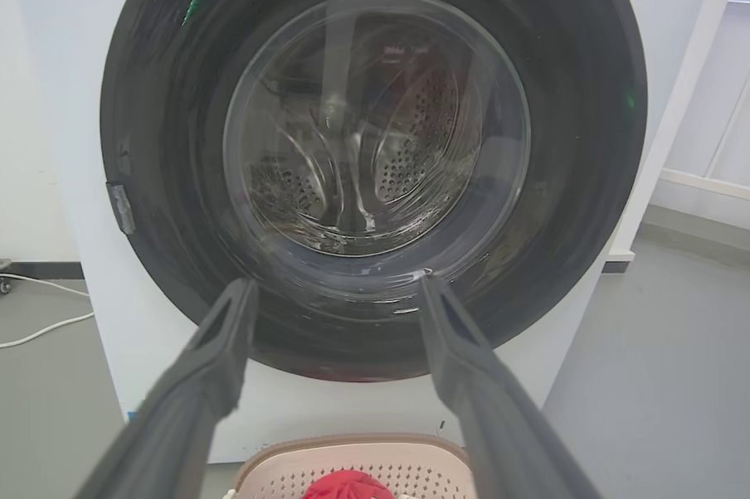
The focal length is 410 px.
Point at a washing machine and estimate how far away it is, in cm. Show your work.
Position in the image: (308, 73)
Edge pixels: (69, 218), (618, 218)
Span in the image = 618 − 69 = 549 px
Actual span ≈ 54.1 cm
Distance from the camera = focal length × actual span / span in the image = 410 × 54.1 / 549 = 40.4 cm
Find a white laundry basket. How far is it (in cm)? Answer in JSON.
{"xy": [414, 462], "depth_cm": 53.0}
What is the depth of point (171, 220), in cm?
38.0
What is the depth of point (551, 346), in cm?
55.8
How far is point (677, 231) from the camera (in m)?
1.540
